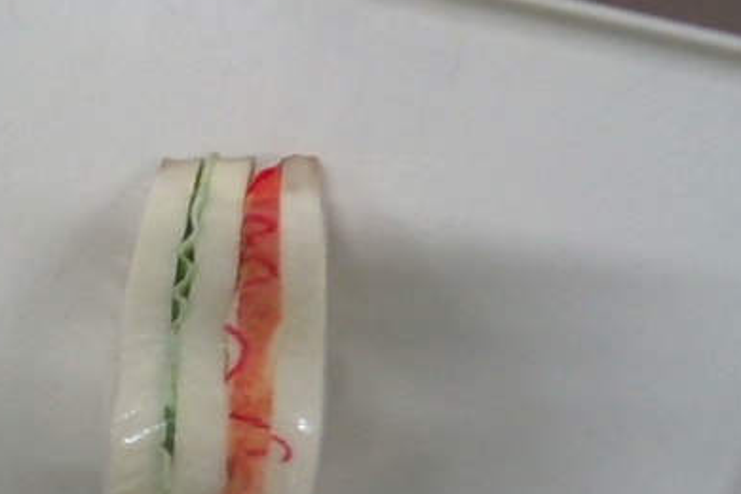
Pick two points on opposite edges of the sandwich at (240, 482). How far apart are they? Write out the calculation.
True span ≈ 4.3 cm
Edges: (108, 471), (312, 489)
Span in the image = √((312 - 108)² + (489 - 471)²) = 205 px
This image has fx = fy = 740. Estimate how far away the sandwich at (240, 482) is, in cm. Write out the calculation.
Distance = focal length × true span / span in the image = 740 × 4.3 / 205 = 15.5 cm
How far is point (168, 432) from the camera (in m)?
0.15
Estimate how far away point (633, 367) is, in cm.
24.2
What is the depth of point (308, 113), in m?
0.21
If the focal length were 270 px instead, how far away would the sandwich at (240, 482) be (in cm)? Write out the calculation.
Distance = focal length × true span / span in the image = 270 × 4.3 / 205 = 5.7 cm
